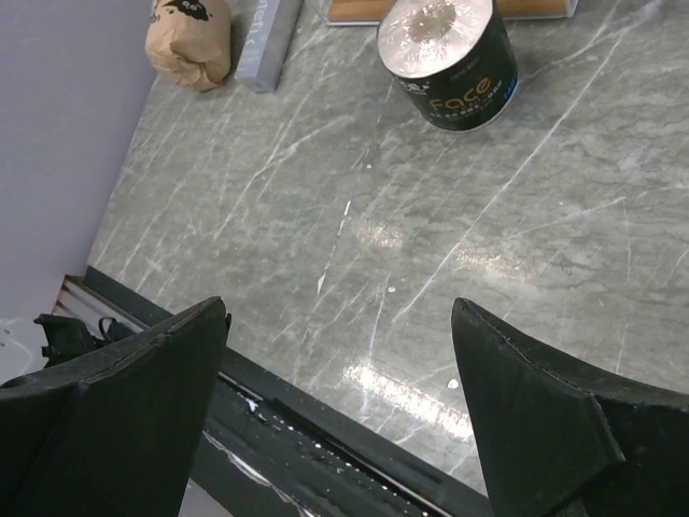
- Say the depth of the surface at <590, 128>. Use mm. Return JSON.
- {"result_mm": 360}
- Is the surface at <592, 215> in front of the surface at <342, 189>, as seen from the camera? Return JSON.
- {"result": true}
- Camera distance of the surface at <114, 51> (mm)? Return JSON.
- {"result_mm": 727}
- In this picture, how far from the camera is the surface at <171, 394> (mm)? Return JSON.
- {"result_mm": 105}
